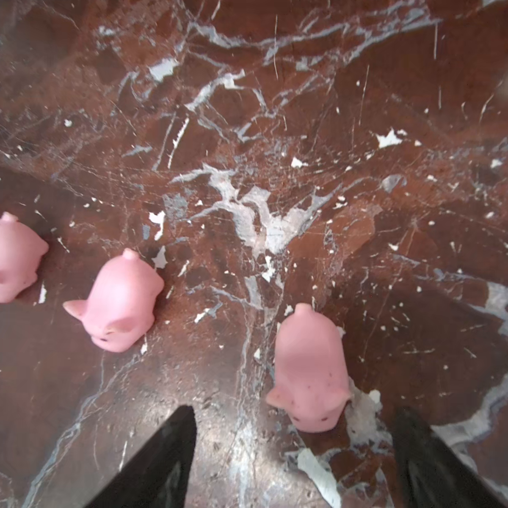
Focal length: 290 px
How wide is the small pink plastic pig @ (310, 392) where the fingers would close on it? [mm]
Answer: 30mm.
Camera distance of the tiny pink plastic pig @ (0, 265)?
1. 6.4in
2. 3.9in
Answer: 1
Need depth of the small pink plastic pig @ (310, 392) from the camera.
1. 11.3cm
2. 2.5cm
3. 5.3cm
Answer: 1
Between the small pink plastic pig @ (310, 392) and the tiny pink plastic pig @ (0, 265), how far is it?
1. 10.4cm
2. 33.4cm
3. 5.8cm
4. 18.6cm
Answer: 4
